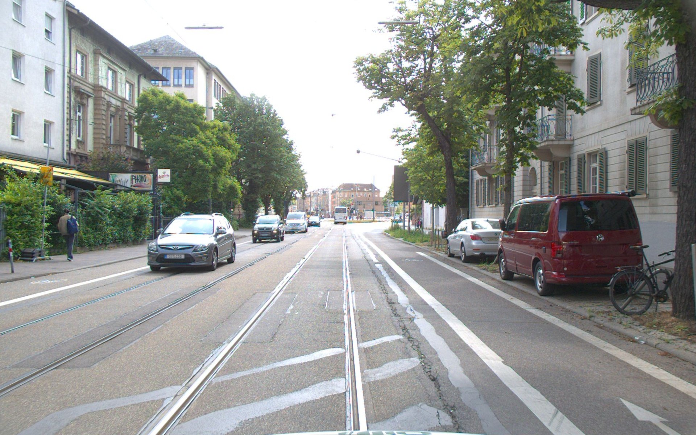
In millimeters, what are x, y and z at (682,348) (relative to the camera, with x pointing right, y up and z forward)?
(3991, -1555, 7101)

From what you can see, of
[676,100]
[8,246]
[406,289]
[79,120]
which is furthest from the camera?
[79,120]

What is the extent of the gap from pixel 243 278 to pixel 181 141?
28900mm

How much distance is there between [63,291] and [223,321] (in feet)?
17.0

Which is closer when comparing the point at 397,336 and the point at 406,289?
the point at 397,336

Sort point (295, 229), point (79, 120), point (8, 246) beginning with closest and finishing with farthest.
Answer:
point (8, 246) → point (79, 120) → point (295, 229)

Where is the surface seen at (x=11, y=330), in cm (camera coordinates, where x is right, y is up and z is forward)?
(-446, -145, 762)

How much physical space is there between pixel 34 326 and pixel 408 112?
67.0ft

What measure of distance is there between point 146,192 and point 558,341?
31.3 meters

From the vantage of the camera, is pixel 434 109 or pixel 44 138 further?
pixel 44 138

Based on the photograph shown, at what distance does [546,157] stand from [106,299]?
68.2 ft

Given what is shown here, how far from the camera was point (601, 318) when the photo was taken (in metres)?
9.24

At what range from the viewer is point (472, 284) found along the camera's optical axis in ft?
45.5

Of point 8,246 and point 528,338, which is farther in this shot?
point 8,246

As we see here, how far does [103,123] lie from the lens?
39.8 meters

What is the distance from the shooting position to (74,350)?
6.57 metres

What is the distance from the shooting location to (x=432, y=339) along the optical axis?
24.0 feet

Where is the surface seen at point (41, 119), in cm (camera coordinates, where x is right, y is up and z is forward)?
(-1726, 501, 3242)

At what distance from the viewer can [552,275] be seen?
11192mm

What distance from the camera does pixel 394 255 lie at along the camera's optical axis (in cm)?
2336

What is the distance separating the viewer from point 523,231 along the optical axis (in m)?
13.3

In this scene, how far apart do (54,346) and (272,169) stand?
63.3 m

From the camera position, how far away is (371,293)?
11701 mm
